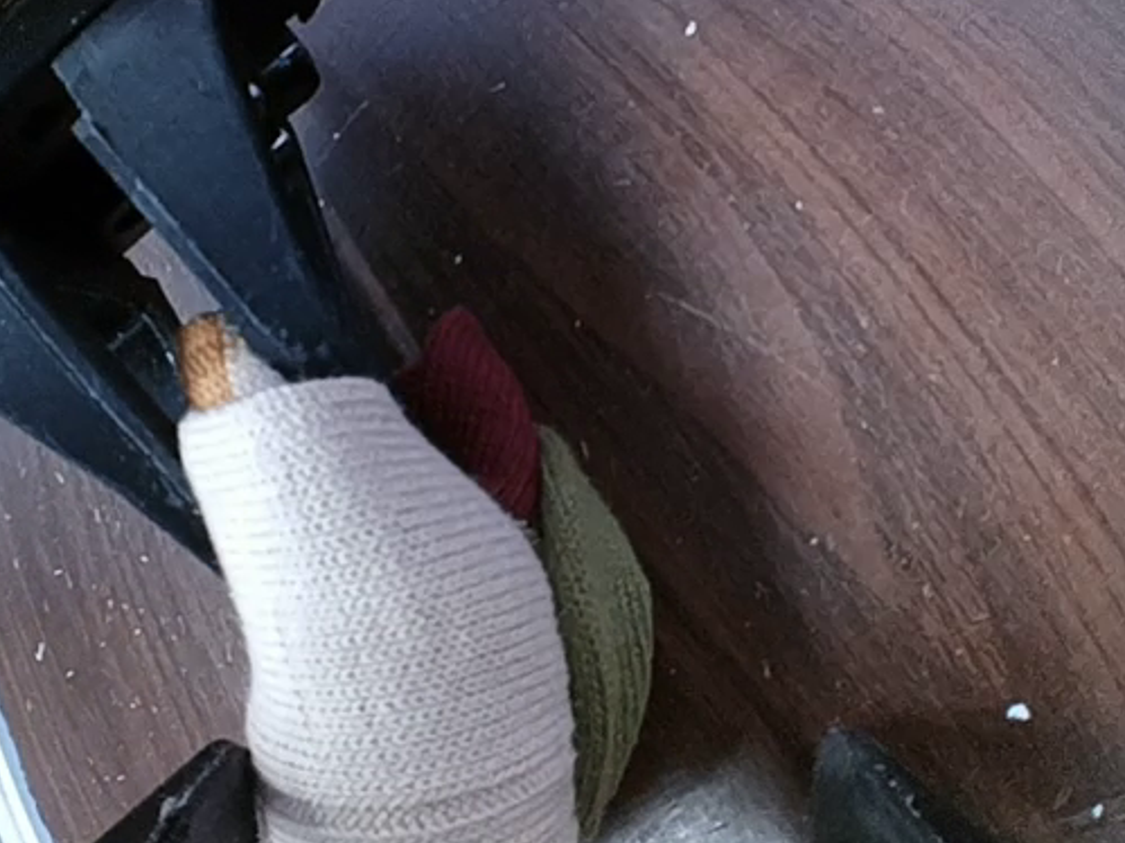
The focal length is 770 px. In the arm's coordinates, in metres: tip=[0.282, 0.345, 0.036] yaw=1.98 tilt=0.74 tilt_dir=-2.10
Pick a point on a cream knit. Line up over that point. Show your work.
Cream knit: at (411, 722)
Going straight down, the gripper lands at: (536, 788)
Gap right in the picture: about -0.002 m
Gap up in the picture: about 0.015 m
Picture right, in the arm's axes = (cos(yaw), sin(yaw)) = (cos(1.98), sin(1.98)) = (-0.398, 0.917)
Picture up, in the arm's axes = (-sin(yaw), cos(yaw)) = (-0.917, -0.398)
Move = gap right * picture right + gap up * picture up = -0.002 * (-0.398, 0.917) + 0.015 * (-0.917, -0.398) = (-0.013, -0.008) m
Goal = tip + move = (0.282, 0.345) + (-0.013, -0.008) = (0.269, 0.337) m
Distance to move = sqrt((-0.013)^2 + (-0.008)^2) = 0.015 m
Already lined up (within 0.02 m)? 0.015 < 0.02, so yes
